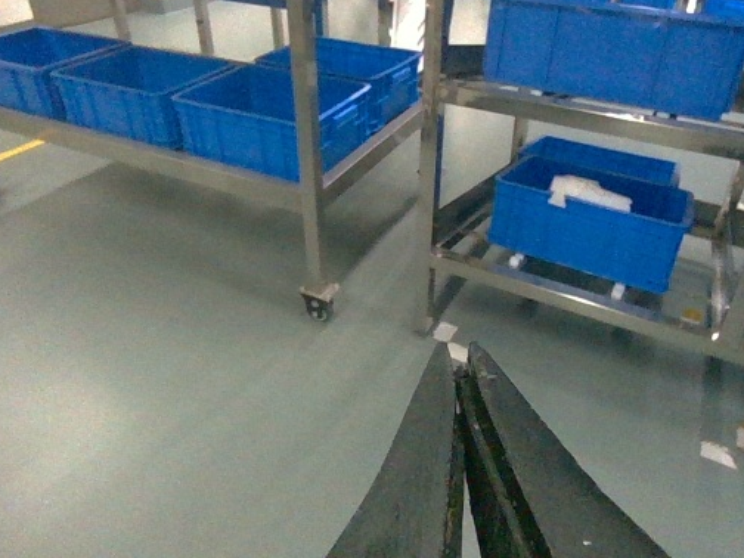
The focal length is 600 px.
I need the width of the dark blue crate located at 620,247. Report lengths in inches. 16 in.
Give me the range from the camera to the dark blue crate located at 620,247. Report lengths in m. 1.30 m.
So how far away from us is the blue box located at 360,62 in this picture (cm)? 195 cm.
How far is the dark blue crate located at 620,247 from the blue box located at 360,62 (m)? 1.07 m.
